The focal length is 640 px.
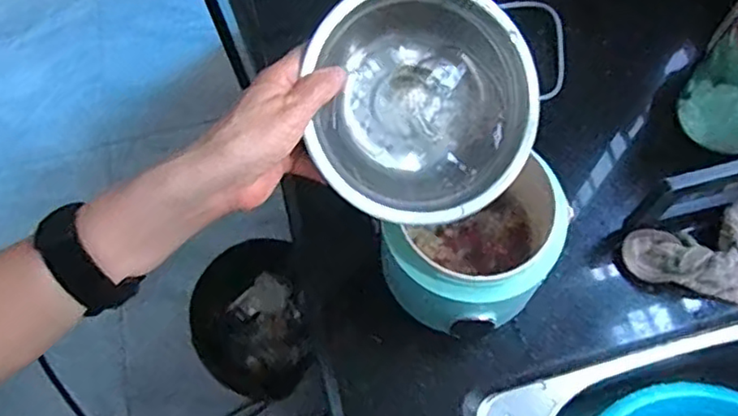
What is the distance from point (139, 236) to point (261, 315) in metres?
0.911

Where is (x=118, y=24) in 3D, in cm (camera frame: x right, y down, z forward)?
(-65.3, -48.0, 166.5)

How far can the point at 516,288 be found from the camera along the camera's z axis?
494 mm

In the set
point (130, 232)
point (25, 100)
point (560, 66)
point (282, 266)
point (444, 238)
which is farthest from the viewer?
point (25, 100)

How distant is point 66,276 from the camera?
371mm

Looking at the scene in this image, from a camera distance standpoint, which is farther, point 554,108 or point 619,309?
point 554,108

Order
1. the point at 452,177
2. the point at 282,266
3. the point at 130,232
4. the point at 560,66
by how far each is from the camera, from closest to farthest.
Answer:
the point at 130,232, the point at 452,177, the point at 560,66, the point at 282,266

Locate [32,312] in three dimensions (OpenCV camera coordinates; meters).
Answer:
(-0.187, 0.057, 0.370)

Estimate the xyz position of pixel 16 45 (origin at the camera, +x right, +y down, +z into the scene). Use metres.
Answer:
(-0.942, -0.439, 1.724)

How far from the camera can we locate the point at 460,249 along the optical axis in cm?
59.6

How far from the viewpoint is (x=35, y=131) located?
5.388 ft

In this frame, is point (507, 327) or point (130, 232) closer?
point (130, 232)

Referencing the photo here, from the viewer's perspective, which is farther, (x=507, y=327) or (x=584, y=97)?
(x=584, y=97)

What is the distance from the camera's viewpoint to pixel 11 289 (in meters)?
0.366

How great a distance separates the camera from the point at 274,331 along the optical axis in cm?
127.1

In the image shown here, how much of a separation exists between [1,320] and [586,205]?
544mm

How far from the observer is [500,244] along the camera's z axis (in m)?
0.603

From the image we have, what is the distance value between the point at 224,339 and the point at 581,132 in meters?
0.828

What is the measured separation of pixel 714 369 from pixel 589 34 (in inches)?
15.81

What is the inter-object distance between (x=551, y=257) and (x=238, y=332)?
887 mm

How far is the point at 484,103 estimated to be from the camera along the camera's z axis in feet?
1.533

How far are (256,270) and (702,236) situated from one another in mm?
812

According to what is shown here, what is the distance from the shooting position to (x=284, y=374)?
49.63 inches
